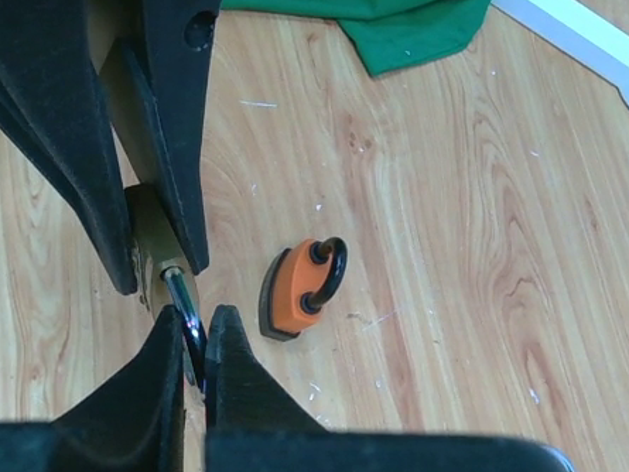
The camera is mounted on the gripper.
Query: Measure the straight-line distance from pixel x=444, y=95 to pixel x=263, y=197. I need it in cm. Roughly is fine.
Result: 16
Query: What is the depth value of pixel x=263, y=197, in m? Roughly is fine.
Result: 0.34
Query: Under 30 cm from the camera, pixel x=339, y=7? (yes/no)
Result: No.
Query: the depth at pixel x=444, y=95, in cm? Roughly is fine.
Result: 42
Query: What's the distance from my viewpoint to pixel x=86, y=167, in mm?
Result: 130
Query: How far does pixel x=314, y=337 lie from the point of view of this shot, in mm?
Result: 329
